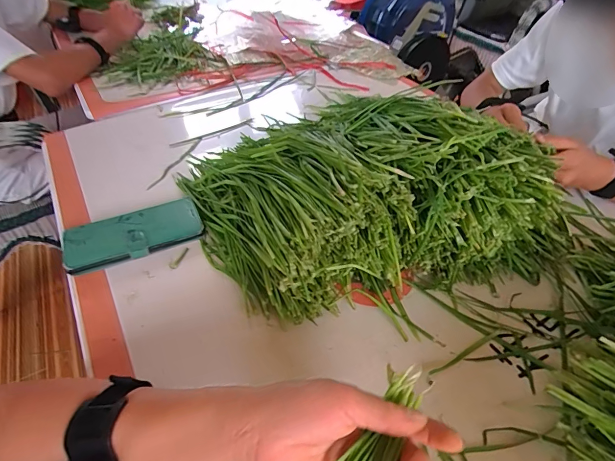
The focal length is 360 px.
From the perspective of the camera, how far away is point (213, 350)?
37.2 cm

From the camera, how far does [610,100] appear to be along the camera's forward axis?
63.2 cm

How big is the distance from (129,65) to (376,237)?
29.15 inches

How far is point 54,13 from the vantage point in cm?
98.6

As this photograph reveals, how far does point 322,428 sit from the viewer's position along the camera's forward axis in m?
0.234

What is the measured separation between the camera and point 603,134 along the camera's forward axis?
65.5 cm

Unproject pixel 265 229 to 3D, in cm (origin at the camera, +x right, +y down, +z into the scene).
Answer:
(-4.6, -0.1, 38.9)

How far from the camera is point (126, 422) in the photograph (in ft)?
0.824

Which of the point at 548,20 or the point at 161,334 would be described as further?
the point at 548,20

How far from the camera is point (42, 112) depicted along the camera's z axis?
1175 millimetres

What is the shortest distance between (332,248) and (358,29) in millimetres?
984

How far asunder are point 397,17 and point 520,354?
5.247 feet

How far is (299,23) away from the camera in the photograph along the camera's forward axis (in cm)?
95.4

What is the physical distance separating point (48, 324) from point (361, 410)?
133.7cm

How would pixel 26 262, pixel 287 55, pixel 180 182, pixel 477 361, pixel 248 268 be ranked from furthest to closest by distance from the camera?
pixel 26 262, pixel 287 55, pixel 180 182, pixel 248 268, pixel 477 361

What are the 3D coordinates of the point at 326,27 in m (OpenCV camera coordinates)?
(0.055, -0.597, 1.053)

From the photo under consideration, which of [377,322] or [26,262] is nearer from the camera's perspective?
[377,322]

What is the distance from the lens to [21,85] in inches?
44.71

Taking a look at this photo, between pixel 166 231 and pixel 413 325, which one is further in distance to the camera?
pixel 166 231

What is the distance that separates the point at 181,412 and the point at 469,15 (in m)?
2.891

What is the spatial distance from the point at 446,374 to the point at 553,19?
69.7 centimetres

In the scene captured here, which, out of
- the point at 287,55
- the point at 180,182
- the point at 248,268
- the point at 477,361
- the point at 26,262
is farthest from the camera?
the point at 26,262

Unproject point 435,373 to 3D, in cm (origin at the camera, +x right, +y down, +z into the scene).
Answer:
(12.2, 13.7, 34.2)
